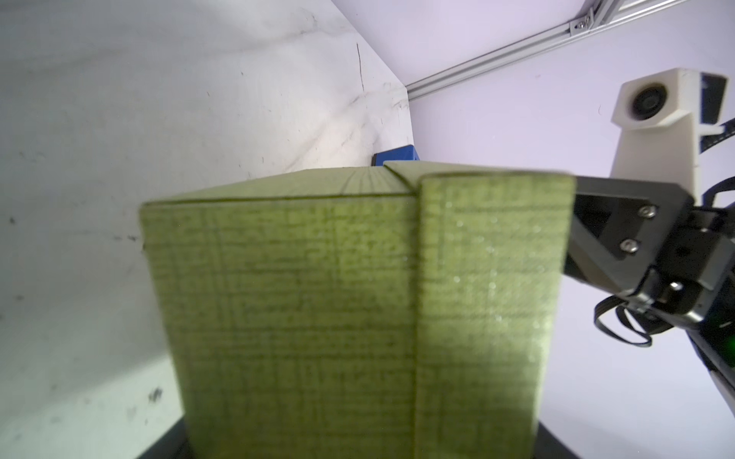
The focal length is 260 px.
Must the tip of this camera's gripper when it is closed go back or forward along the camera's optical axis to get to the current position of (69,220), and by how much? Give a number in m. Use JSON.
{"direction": "forward", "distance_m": 0.019}

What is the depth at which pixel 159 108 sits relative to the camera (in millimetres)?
151

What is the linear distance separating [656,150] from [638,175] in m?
0.017

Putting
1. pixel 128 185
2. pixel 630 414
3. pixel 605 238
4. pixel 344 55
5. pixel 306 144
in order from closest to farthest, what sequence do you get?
pixel 128 185
pixel 605 238
pixel 306 144
pixel 344 55
pixel 630 414

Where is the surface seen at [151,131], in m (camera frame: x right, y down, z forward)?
(-0.119, -0.051, 0.146)

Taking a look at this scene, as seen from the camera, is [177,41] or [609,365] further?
[609,365]

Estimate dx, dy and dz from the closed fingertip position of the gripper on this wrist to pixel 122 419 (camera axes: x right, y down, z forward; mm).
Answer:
(-114, 35, 27)

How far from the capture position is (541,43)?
1.859 feet

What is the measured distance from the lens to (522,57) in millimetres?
591

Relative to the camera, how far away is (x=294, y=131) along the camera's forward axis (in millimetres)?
255

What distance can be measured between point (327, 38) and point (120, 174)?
0.295 m

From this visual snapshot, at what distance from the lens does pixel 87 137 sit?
0.401 feet

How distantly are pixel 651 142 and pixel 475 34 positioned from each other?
471 mm

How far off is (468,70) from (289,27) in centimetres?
52.3

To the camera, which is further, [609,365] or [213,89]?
[609,365]

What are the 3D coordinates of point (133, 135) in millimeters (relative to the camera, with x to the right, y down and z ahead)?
(-123, -46, 139)

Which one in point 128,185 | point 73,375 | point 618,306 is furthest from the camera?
point 618,306

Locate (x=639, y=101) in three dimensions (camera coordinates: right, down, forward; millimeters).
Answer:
(190, -81, 176)

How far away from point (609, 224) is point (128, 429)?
286mm

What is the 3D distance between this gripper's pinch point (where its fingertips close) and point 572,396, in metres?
0.791

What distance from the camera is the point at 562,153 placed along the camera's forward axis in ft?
1.904

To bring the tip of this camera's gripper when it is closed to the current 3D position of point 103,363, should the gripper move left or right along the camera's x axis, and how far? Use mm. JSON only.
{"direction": "left", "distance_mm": 119}

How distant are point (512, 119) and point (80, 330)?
0.754 metres

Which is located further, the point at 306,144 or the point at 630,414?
the point at 630,414

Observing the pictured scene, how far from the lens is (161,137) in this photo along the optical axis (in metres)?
0.151

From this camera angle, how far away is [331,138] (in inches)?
12.37

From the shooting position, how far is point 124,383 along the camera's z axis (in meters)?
0.124
